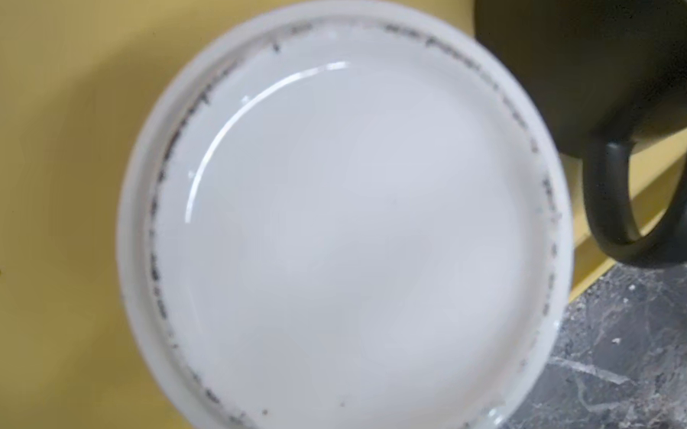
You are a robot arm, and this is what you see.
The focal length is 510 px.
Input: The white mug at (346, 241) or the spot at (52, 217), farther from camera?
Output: The spot at (52, 217)
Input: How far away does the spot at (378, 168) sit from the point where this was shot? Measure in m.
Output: 0.088m
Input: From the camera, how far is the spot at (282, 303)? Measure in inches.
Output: 3.3in
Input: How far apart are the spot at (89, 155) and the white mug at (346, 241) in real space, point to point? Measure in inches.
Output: 4.3in
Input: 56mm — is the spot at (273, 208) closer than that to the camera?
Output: No
